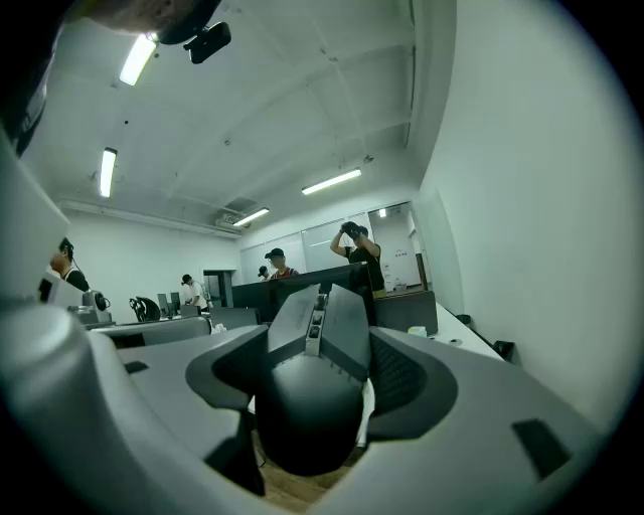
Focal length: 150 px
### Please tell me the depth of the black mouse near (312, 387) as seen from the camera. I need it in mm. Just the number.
56

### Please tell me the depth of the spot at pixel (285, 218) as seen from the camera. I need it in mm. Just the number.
3711

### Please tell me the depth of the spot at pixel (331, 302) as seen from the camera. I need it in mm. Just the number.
98

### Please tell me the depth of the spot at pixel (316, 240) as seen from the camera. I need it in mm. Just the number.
3458

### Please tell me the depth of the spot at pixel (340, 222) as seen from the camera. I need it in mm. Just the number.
3239

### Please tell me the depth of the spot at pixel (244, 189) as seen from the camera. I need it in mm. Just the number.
3020

